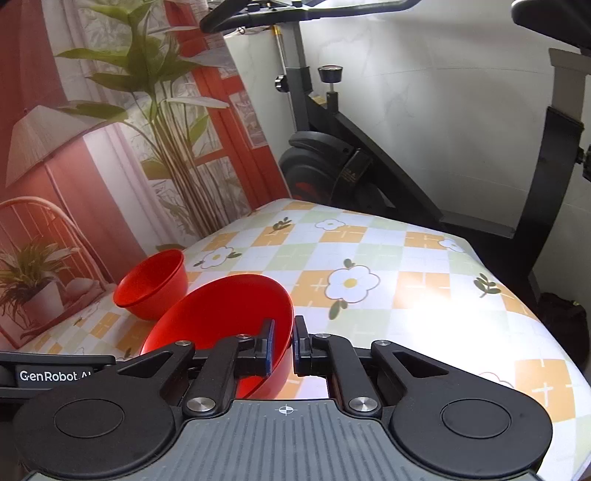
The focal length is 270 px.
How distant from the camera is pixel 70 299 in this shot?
551 millimetres

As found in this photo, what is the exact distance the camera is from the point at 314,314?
26.0cm

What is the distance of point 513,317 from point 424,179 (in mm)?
697

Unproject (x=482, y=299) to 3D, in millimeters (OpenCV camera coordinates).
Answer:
(182, 38, 202)

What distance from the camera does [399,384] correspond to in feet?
0.212

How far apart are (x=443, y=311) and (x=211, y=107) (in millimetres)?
608

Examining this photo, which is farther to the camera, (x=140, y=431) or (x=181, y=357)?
(x=181, y=357)

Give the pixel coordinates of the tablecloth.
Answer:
(406,296)

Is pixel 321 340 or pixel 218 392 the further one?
pixel 321 340

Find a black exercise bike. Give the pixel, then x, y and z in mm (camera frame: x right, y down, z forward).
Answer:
(332,170), at (124, -216, 651)

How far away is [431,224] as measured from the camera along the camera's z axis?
499 mm

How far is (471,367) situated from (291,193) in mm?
763

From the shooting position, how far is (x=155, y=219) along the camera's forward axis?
1.966ft

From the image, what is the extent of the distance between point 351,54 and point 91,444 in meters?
0.969

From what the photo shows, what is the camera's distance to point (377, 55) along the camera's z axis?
0.612m

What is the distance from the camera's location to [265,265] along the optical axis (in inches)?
14.22

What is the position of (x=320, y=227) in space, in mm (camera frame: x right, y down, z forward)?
(55, -44, 397)

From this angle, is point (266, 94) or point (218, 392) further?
point (266, 94)

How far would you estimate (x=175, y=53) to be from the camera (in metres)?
0.467
